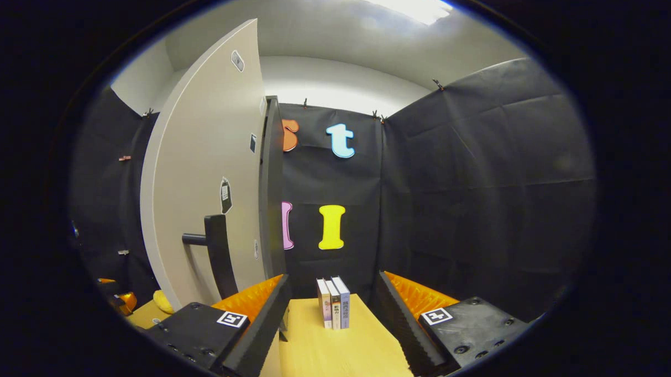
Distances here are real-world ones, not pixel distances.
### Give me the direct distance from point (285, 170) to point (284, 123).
35.5 cm

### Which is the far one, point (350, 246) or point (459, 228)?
point (350, 246)

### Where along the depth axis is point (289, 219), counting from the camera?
95.8 cm

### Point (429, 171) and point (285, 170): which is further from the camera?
point (285, 170)

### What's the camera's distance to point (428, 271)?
69.4 cm

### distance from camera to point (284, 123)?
102.2 cm

